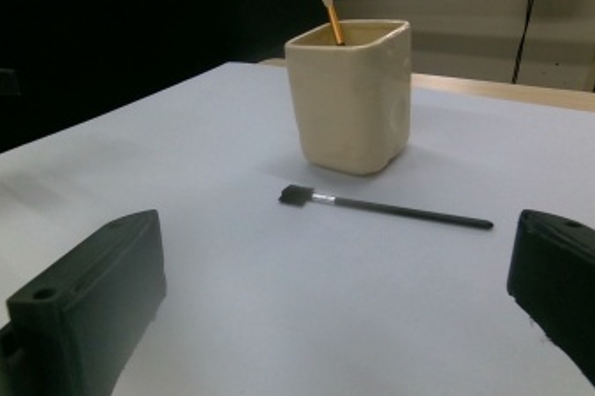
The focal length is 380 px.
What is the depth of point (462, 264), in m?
0.236
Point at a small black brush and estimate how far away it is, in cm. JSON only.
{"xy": [296, 196], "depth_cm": 32.1}
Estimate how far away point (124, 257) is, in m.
0.071
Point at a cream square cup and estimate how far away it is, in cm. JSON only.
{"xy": [351, 78], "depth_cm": 27.6}
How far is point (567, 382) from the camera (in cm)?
17.1
